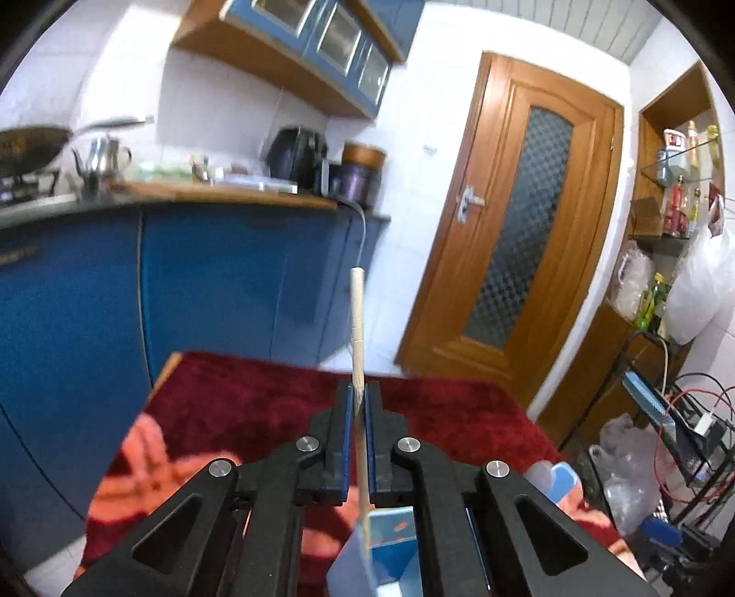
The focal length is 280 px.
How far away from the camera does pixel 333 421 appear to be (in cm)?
9.3

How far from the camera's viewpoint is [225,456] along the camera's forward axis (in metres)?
0.23

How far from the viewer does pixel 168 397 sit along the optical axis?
261mm

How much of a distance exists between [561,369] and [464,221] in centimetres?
93.7

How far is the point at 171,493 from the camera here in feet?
0.54

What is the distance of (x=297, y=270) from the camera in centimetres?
92.4

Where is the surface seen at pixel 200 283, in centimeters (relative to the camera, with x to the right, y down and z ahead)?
(-36.4, -7.0, 56.5)

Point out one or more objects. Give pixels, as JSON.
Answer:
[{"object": "pale wooden chopstick", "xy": [357, 312]}]

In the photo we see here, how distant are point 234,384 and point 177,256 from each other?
33.5 cm

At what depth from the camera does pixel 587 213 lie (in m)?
1.01

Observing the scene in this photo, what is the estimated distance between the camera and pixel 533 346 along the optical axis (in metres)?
1.29

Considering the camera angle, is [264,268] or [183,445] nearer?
[183,445]

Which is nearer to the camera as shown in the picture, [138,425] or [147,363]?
[138,425]

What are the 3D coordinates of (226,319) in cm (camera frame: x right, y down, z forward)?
(-35.7, 1.3, 69.4)

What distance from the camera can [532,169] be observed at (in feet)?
3.43

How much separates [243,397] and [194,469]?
120mm

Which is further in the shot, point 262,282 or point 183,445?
point 262,282

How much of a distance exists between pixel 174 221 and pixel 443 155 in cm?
128.4
